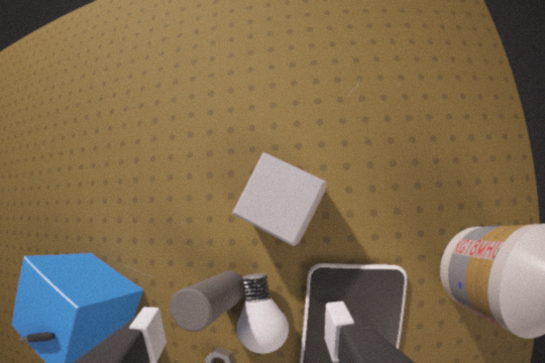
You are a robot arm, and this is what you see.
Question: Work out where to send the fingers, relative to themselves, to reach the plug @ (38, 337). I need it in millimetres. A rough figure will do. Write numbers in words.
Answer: Left one hundred forty-three millimetres, down fifty-five millimetres and forward thirty-eight millimetres.

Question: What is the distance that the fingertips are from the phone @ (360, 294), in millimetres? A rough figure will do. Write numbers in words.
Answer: One hundred twelve millimetres.

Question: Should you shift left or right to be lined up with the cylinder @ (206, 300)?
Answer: Left.

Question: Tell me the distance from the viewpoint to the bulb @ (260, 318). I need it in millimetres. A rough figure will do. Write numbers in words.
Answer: One hundred seventy-nine millimetres.

